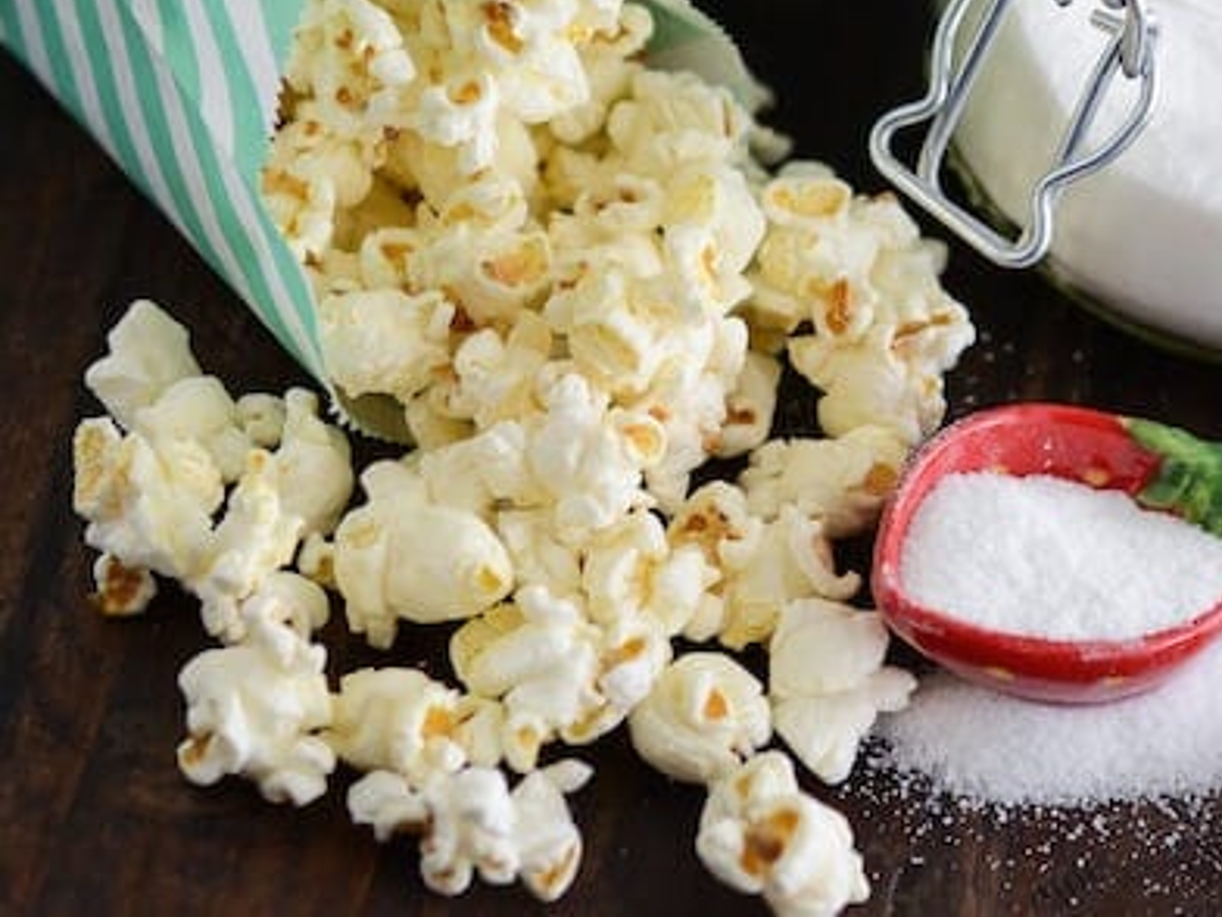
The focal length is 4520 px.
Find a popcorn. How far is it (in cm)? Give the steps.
Position in the image: (481, 824)
Edge pixels: (347, 806), (581, 840)
Apparent span = √((581 - 347)² + (840 - 806)²) = 236 px
True span ≈ 3.2 cm
Depth = focal length × true span / apparent span = 4520 × 3.2 / 236 = 61.3 cm
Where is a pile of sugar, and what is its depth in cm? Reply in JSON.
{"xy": [1111, 737], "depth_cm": 64.9}
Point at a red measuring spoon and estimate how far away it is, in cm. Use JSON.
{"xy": [1214, 497], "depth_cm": 66.1}
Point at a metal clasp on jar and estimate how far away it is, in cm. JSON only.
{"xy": [977, 42], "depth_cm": 64.9}
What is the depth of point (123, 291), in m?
0.686
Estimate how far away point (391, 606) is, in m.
0.643
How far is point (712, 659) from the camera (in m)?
0.641
